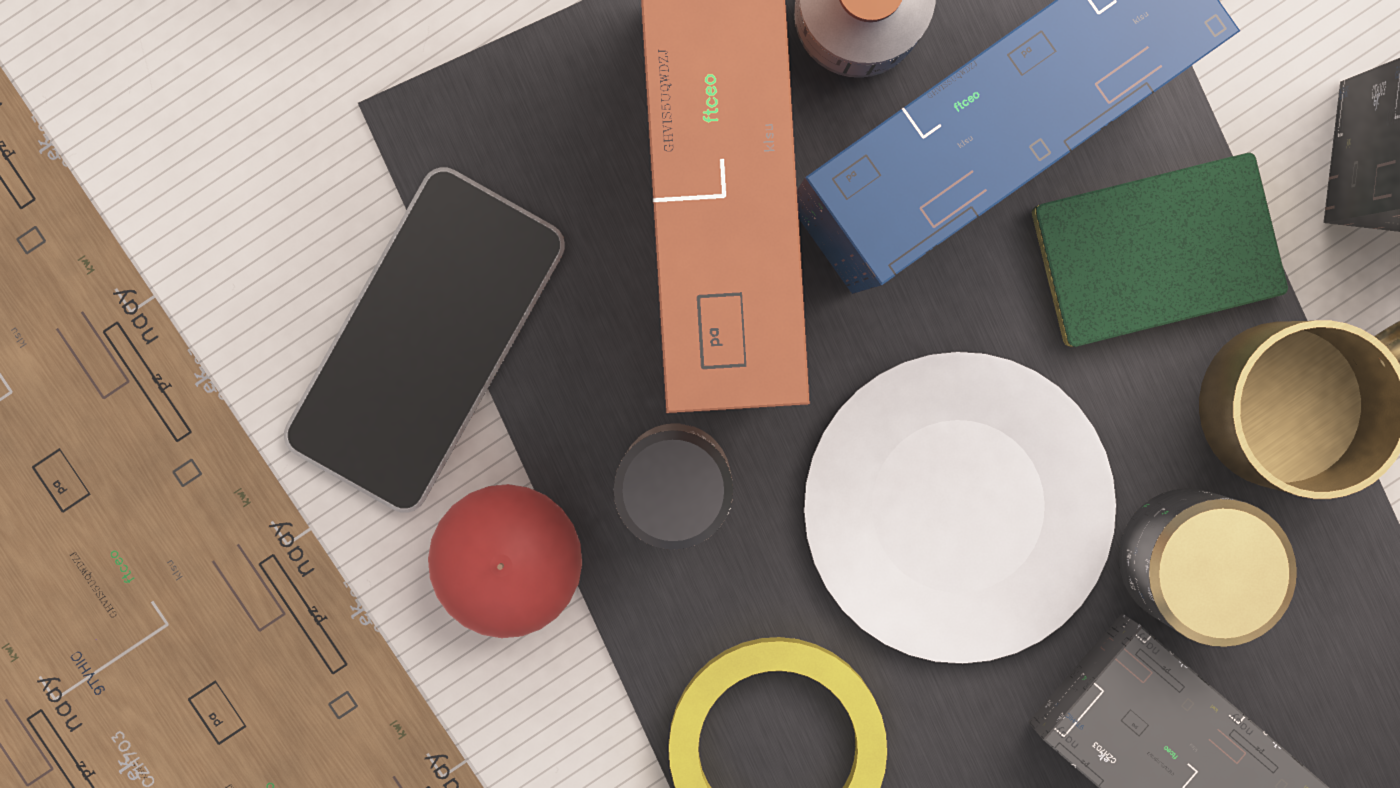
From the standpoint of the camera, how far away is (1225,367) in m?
1.62

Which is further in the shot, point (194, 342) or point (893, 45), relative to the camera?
point (194, 342)

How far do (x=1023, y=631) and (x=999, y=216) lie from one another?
19.9 centimetres

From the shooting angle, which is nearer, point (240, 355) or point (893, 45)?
point (893, 45)

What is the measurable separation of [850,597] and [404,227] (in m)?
0.28

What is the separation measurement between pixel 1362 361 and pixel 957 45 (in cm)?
24.4

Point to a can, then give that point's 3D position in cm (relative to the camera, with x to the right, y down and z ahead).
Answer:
(673, 487), at (-1.2, 4.1, 154.7)

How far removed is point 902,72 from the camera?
66.05 inches

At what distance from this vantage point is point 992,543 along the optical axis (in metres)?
1.68

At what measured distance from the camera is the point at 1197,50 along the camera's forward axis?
1.41m

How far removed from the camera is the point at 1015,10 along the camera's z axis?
1.68 meters

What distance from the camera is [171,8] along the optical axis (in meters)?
1.68

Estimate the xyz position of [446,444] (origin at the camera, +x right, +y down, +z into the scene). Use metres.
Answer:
(-0.121, 0.024, 1.672)

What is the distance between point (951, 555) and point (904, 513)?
3.0cm

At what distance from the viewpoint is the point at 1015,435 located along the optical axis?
1675 mm

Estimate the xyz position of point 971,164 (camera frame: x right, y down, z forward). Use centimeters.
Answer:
(10.9, -9.2, 140.6)

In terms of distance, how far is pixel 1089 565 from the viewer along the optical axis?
1.67 m
